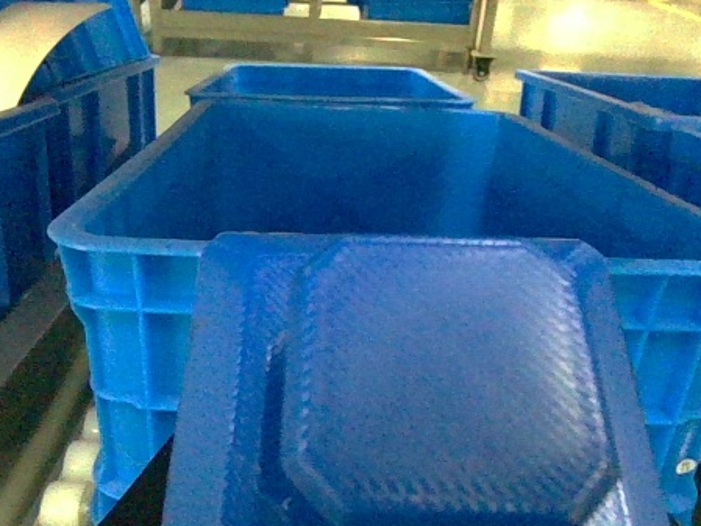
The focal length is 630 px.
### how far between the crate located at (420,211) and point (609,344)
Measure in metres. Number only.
0.611

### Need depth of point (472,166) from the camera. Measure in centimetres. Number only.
65.6

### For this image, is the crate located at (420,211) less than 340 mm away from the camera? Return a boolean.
False

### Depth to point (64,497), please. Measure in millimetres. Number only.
346

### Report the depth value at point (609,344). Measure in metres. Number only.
0.067

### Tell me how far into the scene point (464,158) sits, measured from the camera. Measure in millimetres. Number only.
654

